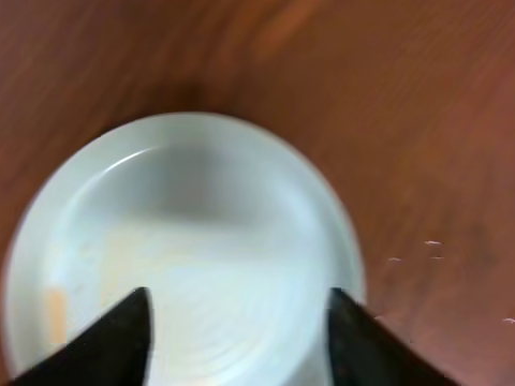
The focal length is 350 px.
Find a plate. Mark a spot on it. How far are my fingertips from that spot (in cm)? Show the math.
Where the fingertips would meet: at (234, 319), depth ≈ 9.5 cm
Plate: at (187, 209), depth ≈ 20.5 cm
Ahead = object depth - fingertip depth = 20.5 - 9.5 = 11.0 cm
Right of the fingertips ≈ -2.8 cm
Down from the fingertips ≈ -2.4 cm
Straight-line distance = √(ahead² + right² + down²) = √(11.0² + (-2.8)² + (-2.4)²) = 11.6 cm
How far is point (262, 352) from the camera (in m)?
0.191
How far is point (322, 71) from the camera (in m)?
0.217
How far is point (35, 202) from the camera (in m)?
0.185
